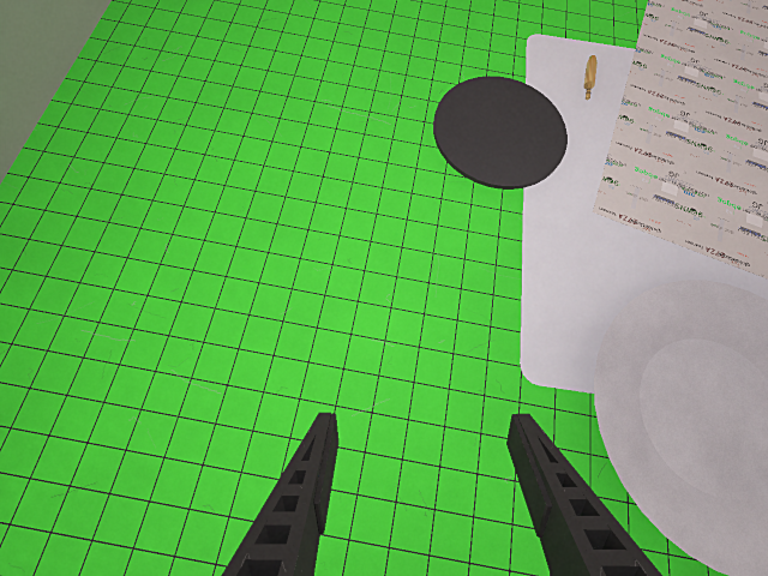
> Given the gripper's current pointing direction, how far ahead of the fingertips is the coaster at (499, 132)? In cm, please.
19.9 centimetres
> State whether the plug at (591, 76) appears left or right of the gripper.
right
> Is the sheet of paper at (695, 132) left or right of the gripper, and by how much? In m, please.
right: 0.224 metres
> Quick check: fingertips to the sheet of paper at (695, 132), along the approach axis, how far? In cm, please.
21.9 centimetres
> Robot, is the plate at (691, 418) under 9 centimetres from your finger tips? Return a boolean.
false
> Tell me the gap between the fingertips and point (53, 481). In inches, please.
7.9 inches
